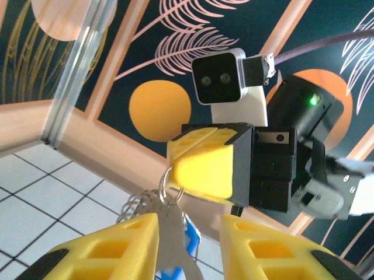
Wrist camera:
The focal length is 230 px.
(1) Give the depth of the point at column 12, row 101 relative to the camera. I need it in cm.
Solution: 50.4 cm
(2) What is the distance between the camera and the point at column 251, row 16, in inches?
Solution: 22.2 in
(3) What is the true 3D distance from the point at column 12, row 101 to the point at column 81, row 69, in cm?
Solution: 19.5 cm
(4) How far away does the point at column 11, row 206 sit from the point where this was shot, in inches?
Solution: 16.5 in
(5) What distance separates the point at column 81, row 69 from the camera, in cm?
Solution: 63.2 cm
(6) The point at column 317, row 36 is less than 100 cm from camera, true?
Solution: yes
